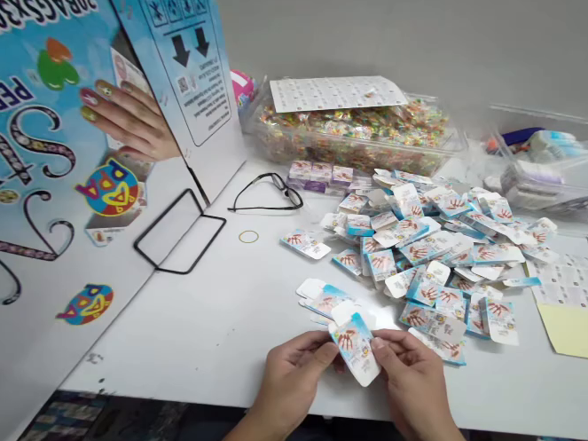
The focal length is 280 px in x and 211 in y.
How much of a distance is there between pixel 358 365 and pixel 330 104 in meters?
0.588

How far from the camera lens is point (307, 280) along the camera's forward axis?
427 millimetres

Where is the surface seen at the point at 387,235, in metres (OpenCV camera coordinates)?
(0.145, 0.030, 0.417)

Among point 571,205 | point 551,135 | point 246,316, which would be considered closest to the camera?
point 246,316

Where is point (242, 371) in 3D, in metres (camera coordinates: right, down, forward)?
(-0.062, 0.244, 0.331)

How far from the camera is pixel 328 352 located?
0.273 meters

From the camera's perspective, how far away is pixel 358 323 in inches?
12.03

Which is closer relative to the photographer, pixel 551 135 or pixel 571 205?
pixel 571 205

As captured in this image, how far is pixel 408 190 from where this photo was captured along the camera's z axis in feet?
1.423

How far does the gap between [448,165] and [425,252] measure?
48.4 centimetres

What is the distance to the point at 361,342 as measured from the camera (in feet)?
0.966

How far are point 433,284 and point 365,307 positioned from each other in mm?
110

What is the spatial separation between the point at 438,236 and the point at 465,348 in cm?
21.7

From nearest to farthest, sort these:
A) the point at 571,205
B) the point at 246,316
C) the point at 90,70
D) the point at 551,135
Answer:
the point at 90,70 < the point at 246,316 < the point at 571,205 < the point at 551,135

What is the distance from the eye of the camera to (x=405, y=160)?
0.583 metres

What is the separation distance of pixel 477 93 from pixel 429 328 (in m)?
1.288

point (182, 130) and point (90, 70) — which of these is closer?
point (90, 70)

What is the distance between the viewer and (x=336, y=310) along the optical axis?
0.982 ft

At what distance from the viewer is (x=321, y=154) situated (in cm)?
61.9

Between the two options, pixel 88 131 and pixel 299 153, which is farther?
pixel 299 153

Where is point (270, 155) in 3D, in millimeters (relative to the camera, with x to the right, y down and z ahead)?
(-47, -187, 651)

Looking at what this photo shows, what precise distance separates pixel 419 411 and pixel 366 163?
0.557 metres

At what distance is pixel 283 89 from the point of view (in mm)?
640
